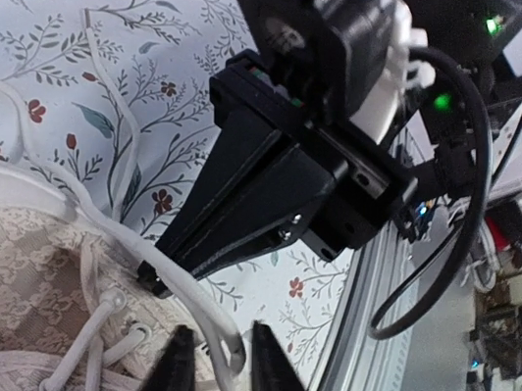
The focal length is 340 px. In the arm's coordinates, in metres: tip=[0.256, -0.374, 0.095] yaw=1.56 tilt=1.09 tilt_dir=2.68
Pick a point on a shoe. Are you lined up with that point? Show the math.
Shoe: pixel (26, 288)
Going straight down, the gripper lands at: (224, 338)
Gap right in the picture: about -0.052 m
Gap up in the picture: about 0.012 m
Picture right, in the arm's axes = (cos(yaw), sin(yaw)) = (cos(1.56), sin(1.56)) = (0.011, 1.000)
Picture up, in the arm's axes = (-sin(yaw), cos(yaw)) = (-1.000, 0.011)
Move = gap right * picture right + gap up * picture up = -0.052 * (0.011, 1.000) + 0.012 * (-1.000, 0.011) = (-0.013, -0.052) m
New position = tip + move = (0.256, -0.374) + (-0.013, -0.052) = (0.243, -0.426) m
Length of the move = sqrt((-0.013)^2 + (-0.052)^2) = 0.054 m
Lined up (within 0.02 m)? 0.054 >= 0.02, so no
